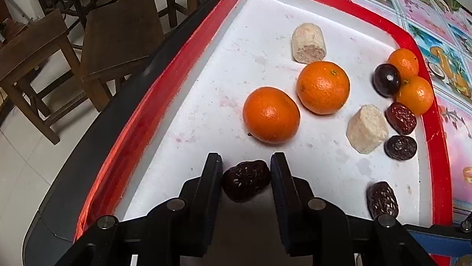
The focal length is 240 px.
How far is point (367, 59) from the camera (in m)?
0.21
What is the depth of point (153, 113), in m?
0.12
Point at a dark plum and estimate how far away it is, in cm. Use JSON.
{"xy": [387, 80], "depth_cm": 17.5}
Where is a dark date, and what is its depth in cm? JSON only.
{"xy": [246, 180], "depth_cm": 11.6}
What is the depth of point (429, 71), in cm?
23.7
